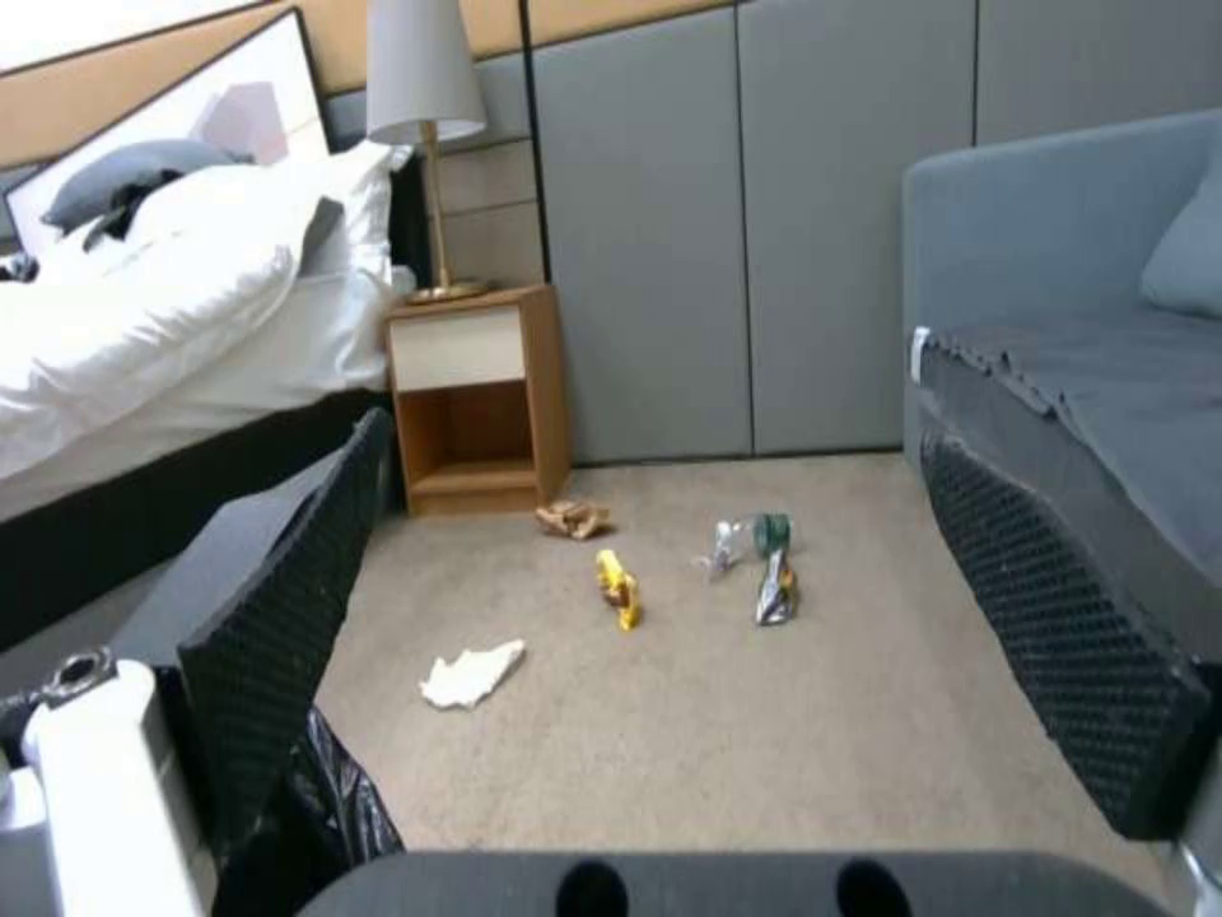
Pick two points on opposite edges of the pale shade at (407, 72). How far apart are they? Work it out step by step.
True size ≈ 25.6 cm
Edge pixels: (368, 72), (474, 72)
Apparent size = 474 − 368 = 106 px
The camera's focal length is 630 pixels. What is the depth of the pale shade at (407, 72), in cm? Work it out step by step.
Distance from the camera = focal length × true size / apparent size = 630 × 25.6 / 106 = 152.2 cm
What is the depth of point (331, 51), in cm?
177.3
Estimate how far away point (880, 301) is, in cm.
162.3
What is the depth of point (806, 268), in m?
1.645
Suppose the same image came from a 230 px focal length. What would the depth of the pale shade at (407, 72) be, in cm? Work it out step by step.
Distance from the camera = focal length × true size / apparent size = 230 × 25.6 / 106 = 55.5 cm
